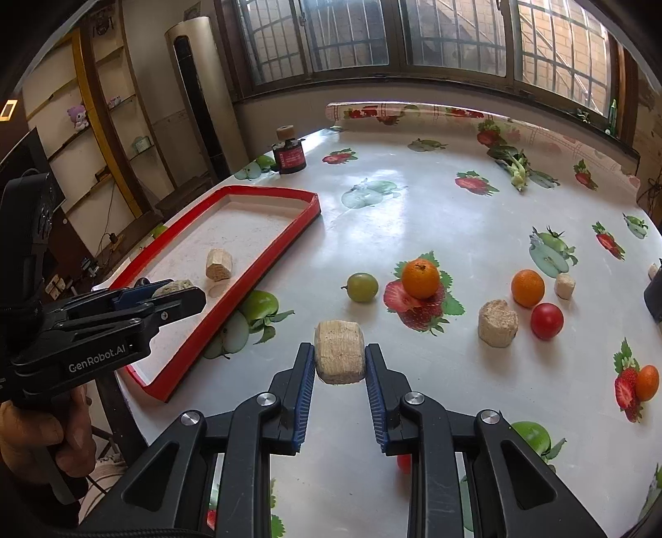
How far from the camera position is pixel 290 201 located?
348 millimetres

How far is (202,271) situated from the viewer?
0.288 m

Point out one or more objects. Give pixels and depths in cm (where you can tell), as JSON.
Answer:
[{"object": "red tomato", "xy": [547, 321], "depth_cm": 16.0}, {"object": "tray", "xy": [265, 269], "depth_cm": 26.4}, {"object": "small orange", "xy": [646, 383]}, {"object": "beige chunk", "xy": [497, 323], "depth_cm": 16.5}, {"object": "green grape", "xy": [362, 287], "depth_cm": 21.6}]

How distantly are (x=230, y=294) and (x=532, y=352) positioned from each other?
277mm

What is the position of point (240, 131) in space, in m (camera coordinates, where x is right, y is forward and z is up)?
(-0.802, 1.707, 1.260)

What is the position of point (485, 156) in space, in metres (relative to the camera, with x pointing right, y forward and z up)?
(0.318, 0.430, 0.277)

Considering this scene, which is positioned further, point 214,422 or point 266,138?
point 266,138

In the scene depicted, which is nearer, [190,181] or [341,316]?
[341,316]

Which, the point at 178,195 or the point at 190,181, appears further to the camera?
the point at 190,181

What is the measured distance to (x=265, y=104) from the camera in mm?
1549

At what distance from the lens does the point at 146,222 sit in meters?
1.494

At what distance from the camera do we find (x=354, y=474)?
0.136 metres

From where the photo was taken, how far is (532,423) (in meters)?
0.129

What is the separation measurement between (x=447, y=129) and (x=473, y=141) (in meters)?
0.069

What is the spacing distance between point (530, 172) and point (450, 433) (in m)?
0.555

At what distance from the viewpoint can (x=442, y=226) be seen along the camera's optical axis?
286mm

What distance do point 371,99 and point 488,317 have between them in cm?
150.3

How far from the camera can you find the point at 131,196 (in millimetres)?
1443
